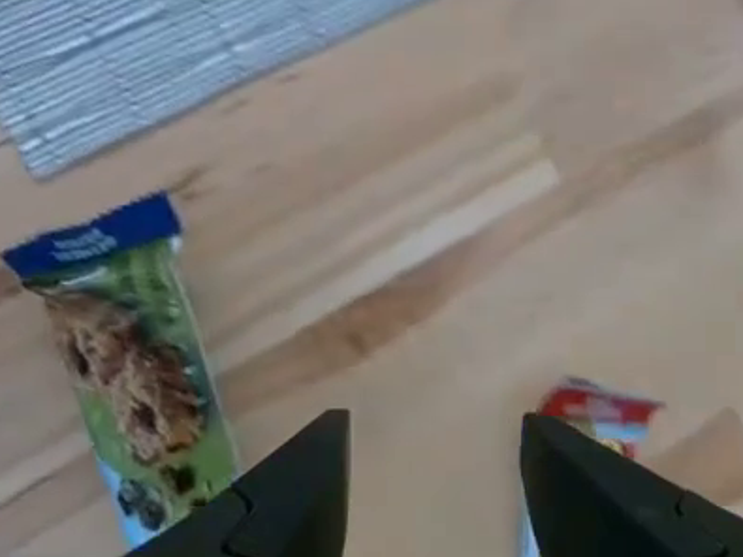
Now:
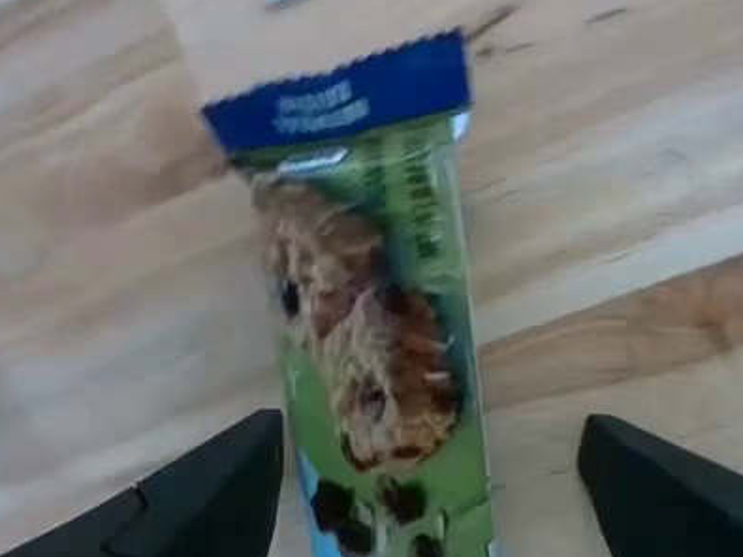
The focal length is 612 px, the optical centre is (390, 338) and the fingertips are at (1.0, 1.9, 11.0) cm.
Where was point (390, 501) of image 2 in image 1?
[170, 482]
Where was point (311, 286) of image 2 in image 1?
[94, 354]
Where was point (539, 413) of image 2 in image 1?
[261, 410]
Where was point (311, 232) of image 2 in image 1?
[89, 320]
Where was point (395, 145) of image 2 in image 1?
[137, 261]
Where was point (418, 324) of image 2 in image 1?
[169, 366]
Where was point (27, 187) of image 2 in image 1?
out of view
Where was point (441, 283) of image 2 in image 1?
[181, 340]
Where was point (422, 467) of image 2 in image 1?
[188, 455]
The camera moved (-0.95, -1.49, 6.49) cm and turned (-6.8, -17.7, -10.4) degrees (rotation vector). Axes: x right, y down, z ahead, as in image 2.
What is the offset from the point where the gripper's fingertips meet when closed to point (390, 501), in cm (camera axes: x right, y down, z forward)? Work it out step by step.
In image 1: (170, 482)
Lens distortion: small
Corrected for the turn = (170, 482) rotated by (6.8, 17.7, 10.4) degrees = (355, 378)
Shift in y = 378 - 501 = -123 px
Pixels from centre = 378 - 338 = 40 px
Depth = (focal length * move down - pixels from centre * move ahead) / shift = (612 * (-1.49) - 40 * 6.49) / (-123) = (-911.88 - 259.6) / (-123) = -1171.48 / (-123) = 9.5 cm
Right of the camera = (x - centre x) * depth / focal length = (390 - 390) * 9.5 / 612 = 0.0 cm
Down from the camera = (y - centre y) * depth / focal length = (501 - 338) * 9.5 / 612 = 2.5 cm
Offset = (right, down, depth) - fingertips = (0.0, 2.5, 9.5) - (1.0, 1.9, 11.0) = (-1.0, 0.6, -1.5) cm
Between the fingers? yes
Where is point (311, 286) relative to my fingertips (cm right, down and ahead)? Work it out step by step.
In image 1: (94, 354)
Lens distortion: small
Corrected for the turn = (94, 354) rotated by (6.8, 17.7, 10.4) degrees = (309, 250)
Shift in y = 250 - 286 = -36 px
Pixels from centre = 250 - 338 = -88 px
Depth = (focal length * move down - pixels from centre * move ahead) / shift = (612 * (-1.49) - (-88) * 6.49) / (-36) = (-911.88 - (-571.12)) / (-36) = -340.76 / (-36) = 9.5 cm
Right of the camera = (x - centre x) * depth / focal length = (311 - 390) * 9.5 / 612 = -1.2 cm
Down from the camera = (y - centre y) * depth / focal length = (286 - 338) * 9.5 / 612 = -0.8 cm
Offset = (right, down, depth) - fingertips = (-1.2, -0.8, 9.5) - (1.0, 1.9, 11.0) = (-2.2, -2.7, -1.5) cm
Between the fingers? no
